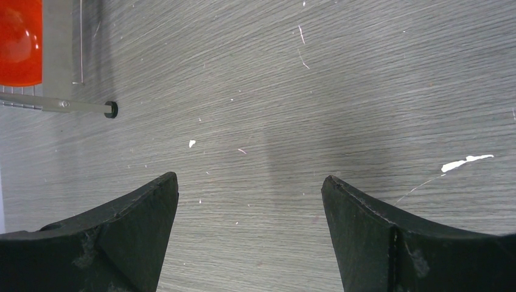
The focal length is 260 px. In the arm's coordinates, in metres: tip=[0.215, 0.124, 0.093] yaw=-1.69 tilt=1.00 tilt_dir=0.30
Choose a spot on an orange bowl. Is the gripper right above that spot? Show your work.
Orange bowl: pixel (24, 59)
Going straight down, the gripper lands at: (303, 171)
Gap right in the image ≈ -0.311 m
Gap up in the image ≈ 0.125 m
Image right, in the arm's axes = (cos(yaw), sin(yaw)) = (cos(-1.69), sin(-1.69)) = (-0.119, -0.993)
Image up, in the arm's axes = (-sin(yaw), cos(yaw)) = (0.993, -0.119)
Move = gap right · image right + gap up · image up = -0.311 · (-0.119, -0.993) + 0.125 · (0.993, -0.119) = (0.161, 0.294) m
Target = tip + move = (0.215, 0.124) + (0.161, 0.294) = (0.376, 0.418) m
Length of the move = √(0.161² + 0.294²) = 0.335 m
Lined up (within 0.02 m)? 0.335 ≥ 0.02, so no
